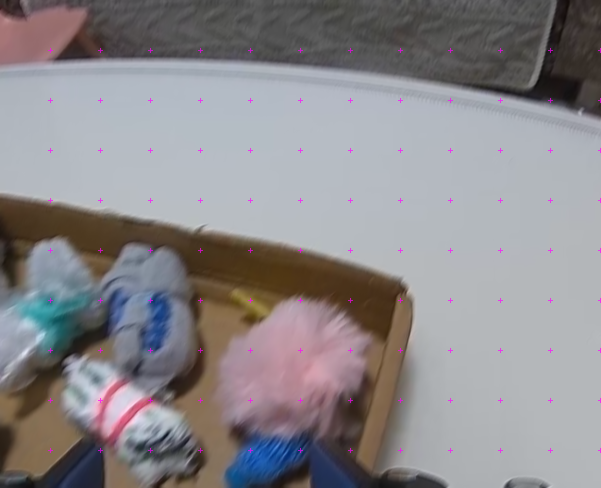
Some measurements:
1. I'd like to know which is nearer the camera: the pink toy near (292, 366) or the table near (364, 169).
the pink toy
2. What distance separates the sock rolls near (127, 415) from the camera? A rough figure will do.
0.21 m
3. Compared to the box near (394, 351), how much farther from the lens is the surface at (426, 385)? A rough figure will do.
0.04 m
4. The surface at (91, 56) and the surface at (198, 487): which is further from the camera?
the surface at (91, 56)
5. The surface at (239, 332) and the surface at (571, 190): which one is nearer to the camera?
the surface at (239, 332)
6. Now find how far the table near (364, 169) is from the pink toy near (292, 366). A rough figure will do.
0.17 m
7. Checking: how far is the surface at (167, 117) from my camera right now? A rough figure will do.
0.38 m
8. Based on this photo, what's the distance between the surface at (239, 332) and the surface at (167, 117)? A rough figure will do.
0.19 m
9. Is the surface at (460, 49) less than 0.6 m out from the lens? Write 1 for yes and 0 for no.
0
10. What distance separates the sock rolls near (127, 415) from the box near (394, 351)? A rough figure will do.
0.11 m
